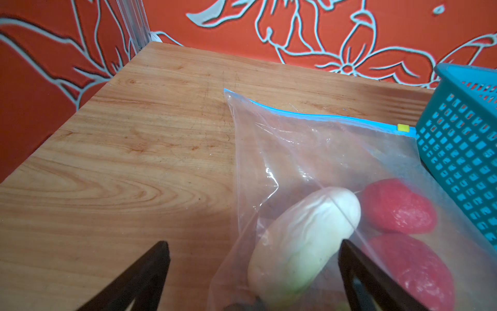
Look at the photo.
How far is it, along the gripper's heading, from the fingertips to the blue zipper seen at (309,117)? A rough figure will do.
Only counting the approach direction, the blue zipper seen at (309,117) is forward of the fingertip plane by 23 centimetres.
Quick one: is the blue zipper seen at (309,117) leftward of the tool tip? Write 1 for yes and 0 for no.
0
